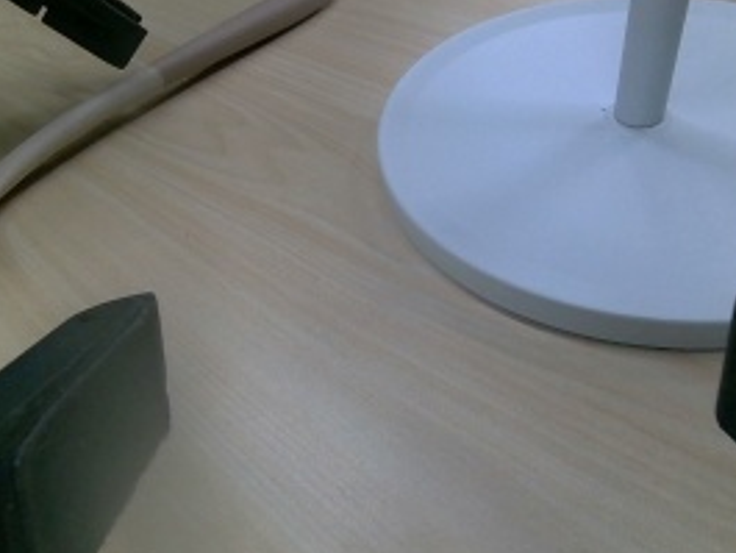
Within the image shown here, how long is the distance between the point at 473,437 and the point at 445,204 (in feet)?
0.282

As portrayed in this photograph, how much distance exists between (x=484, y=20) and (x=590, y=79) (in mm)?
96

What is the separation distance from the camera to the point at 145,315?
0.279ft

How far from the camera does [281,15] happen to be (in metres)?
0.346

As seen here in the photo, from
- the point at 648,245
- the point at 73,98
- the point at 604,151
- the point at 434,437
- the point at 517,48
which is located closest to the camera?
the point at 434,437

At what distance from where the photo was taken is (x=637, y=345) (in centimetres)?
17.6

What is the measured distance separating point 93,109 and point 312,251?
0.156 m

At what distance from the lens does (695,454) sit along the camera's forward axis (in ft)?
0.498

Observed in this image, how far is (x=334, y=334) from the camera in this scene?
196 millimetres

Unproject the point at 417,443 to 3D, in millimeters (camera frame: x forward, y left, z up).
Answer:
(166, -14, -46)

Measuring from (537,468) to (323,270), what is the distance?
3.92 inches

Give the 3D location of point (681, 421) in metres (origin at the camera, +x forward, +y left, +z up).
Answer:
(0.158, -0.084, -0.039)

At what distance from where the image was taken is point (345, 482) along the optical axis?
6.37 inches

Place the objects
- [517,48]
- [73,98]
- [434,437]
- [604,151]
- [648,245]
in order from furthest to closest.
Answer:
1. [73,98]
2. [517,48]
3. [604,151]
4. [648,245]
5. [434,437]

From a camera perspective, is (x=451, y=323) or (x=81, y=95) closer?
(x=451, y=323)

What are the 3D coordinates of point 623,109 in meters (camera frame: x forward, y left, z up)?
(0.227, -0.098, 0.064)

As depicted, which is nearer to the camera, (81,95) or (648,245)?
(648,245)

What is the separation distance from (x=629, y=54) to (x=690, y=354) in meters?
0.111

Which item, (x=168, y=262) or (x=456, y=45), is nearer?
(x=168, y=262)

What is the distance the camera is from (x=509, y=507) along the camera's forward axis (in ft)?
0.494

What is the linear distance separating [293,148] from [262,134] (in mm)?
21

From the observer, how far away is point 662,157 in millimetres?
215

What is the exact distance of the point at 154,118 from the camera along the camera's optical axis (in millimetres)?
307
